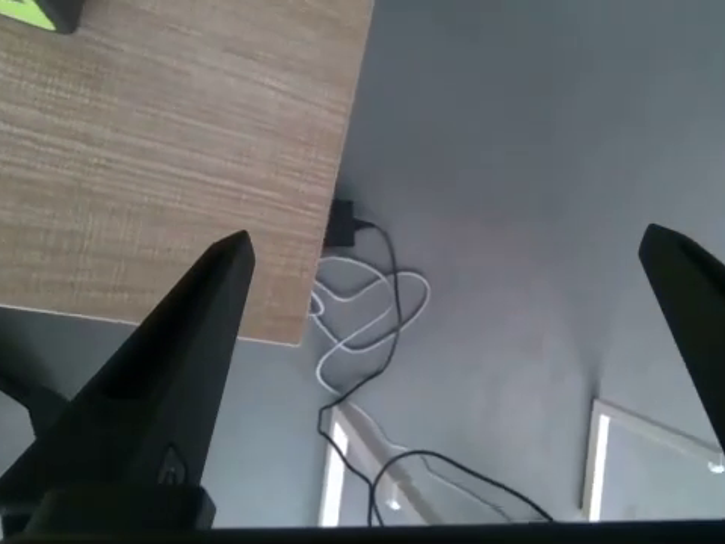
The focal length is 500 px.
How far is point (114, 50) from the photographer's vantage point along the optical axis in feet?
0.78

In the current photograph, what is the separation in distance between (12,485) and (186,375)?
0.089ft

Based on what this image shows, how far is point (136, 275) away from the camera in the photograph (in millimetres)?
246

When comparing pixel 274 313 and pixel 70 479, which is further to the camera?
pixel 274 313

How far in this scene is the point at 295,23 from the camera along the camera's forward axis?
264mm

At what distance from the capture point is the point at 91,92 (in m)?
0.24

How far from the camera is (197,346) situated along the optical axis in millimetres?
92

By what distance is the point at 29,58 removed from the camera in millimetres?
229

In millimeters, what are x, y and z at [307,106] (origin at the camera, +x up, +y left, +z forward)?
(91, 29, 272)

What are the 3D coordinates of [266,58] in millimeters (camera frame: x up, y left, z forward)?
(111, 49, 260)

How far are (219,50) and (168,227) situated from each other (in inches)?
3.63

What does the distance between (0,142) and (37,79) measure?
0.106 ft

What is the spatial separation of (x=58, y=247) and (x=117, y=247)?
23mm

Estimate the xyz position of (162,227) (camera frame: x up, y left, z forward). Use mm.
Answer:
(22, 96, 247)

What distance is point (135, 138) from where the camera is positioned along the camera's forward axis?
0.24 meters

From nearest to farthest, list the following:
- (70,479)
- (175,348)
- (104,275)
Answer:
(70,479)
(175,348)
(104,275)

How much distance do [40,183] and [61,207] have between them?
0.043 ft

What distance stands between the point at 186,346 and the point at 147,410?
1.5cm

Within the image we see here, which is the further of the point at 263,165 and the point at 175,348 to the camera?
the point at 263,165

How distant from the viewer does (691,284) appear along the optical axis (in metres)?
0.10

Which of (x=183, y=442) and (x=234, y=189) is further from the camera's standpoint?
(x=234, y=189)

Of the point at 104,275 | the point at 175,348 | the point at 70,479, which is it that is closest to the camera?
the point at 70,479

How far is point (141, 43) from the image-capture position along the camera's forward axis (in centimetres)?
24.2
